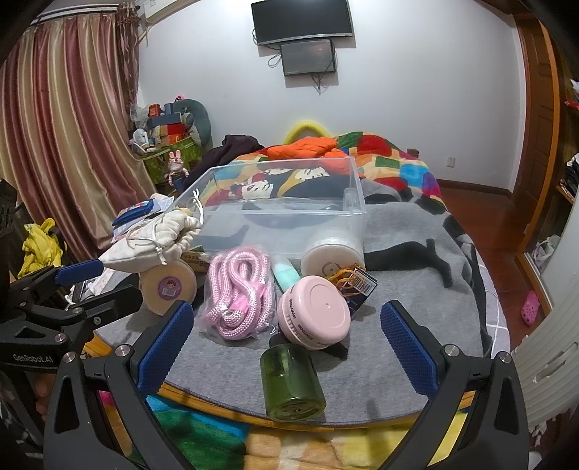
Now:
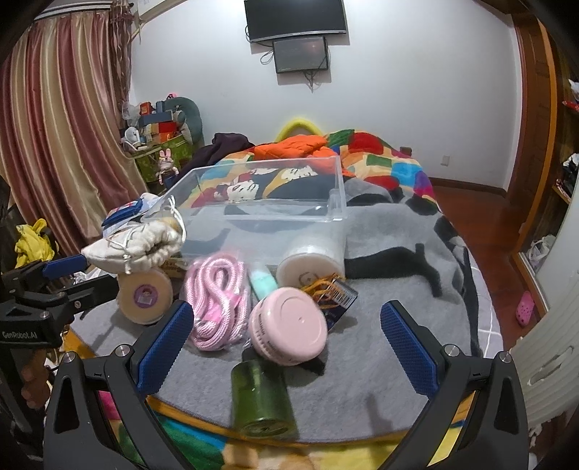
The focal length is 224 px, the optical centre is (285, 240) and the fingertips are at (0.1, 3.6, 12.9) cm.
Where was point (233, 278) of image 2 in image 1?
[258, 270]
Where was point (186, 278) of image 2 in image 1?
[209, 271]
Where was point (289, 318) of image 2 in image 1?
[317, 304]
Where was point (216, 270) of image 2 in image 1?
[240, 262]
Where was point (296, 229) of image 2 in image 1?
[316, 224]
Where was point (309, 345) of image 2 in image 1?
[335, 329]
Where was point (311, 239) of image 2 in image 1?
[332, 232]
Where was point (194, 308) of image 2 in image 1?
[220, 299]
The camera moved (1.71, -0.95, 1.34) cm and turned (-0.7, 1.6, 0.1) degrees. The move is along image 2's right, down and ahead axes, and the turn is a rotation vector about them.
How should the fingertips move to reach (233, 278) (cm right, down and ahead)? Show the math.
Same point in image 1: (258, 270)
Lens distortion: small
Corrected for the turn = (258, 270) rotated by (0.7, -1.6, -0.1) degrees = (252, 267)
Parallax in x = 252 - 233 = 19 px
Pixels from centre = 252 - 285 = -33 px
Depth = (focal length * move right - pixels from centre * move ahead) / parallax = (224 * 1.71 - (-33) * 1.34) / 19 = (383.04 - (-44.22)) / 19 = 427.26 / 19 = 22.5 cm
Right of the camera ~ -5.3 cm
Down from the camera ~ 4.0 cm
Offset = (right, down, depth) - fingertips = (-5.3, 4.0, 22.5) - (0.1, 3.6, 12.9) = (-5.4, 0.4, 9.6) cm
Between the fingers? no
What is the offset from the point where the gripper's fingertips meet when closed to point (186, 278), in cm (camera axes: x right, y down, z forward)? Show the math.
Same point in image 1: (209, 271)
Lens distortion: too large to triangulate
Depth by eye ~ 23.0 cm
Right of the camera ~ -11.0 cm
Down from the camera ~ 4.3 cm
Offset = (right, down, depth) - fingertips = (-11.0, 4.3, 23.0) - (0.1, 3.6, 12.9) = (-11.1, 0.7, 10.1) cm
Between the fingers? no
